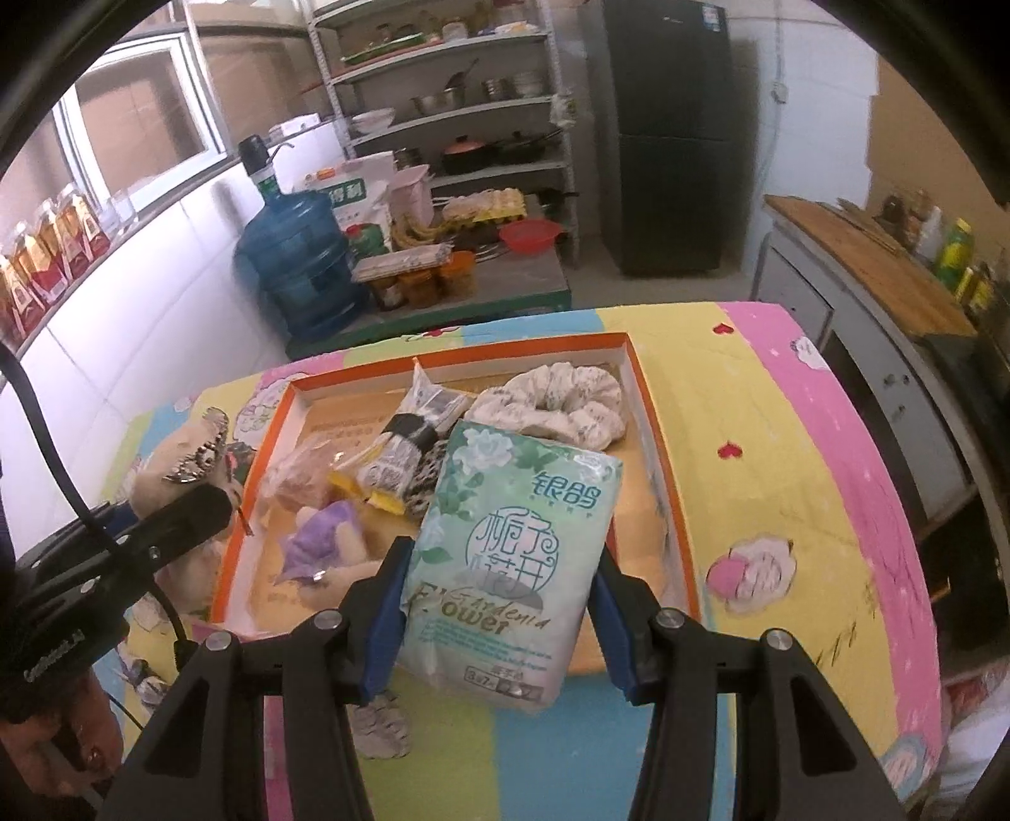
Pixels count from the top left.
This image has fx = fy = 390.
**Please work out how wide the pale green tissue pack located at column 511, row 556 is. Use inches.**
Approximately 1.9 inches

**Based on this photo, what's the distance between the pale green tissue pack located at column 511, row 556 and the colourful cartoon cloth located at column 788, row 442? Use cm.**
Approximately 25.3 centimeters

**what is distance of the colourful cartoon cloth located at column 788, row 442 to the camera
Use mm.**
Approximately 231 millimeters

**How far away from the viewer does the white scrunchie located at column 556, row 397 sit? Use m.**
Approximately 0.261 meters

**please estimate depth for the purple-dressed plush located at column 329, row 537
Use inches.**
Approximately 8.2 inches

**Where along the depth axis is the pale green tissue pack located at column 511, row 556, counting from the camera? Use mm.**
Approximately 97 millimeters

